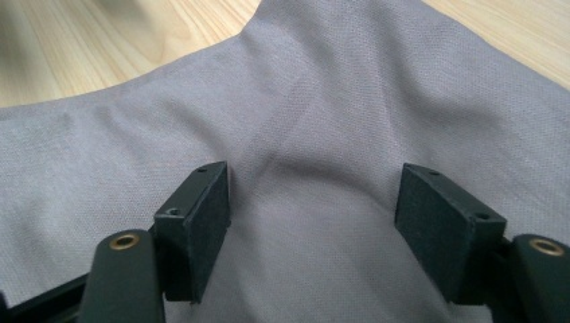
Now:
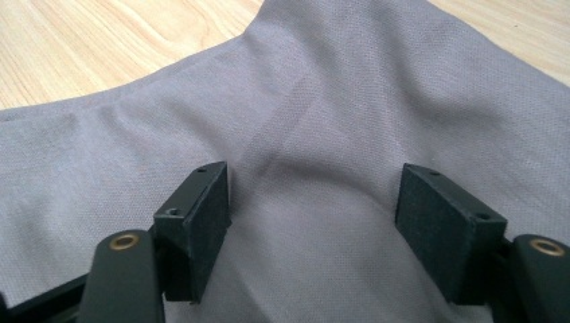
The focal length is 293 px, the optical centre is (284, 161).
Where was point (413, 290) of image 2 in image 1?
moved
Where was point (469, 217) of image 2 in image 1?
on the gripper
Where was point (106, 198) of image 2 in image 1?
moved
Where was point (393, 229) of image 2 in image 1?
moved
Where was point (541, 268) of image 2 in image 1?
on the gripper
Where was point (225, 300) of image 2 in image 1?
moved
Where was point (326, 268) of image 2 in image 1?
moved
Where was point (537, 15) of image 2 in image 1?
out of view
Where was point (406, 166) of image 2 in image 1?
on the gripper
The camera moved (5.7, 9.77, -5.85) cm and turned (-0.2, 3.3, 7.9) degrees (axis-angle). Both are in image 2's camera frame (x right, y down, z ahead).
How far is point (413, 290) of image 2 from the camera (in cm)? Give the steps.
Match in image 1: it moved, so can't triangulate
Estimated depth ≈ 8.5 cm
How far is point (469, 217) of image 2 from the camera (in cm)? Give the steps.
Match in image 1: it moves with the camera, so can't triangulate
Estimated depth ≈ 6.4 cm
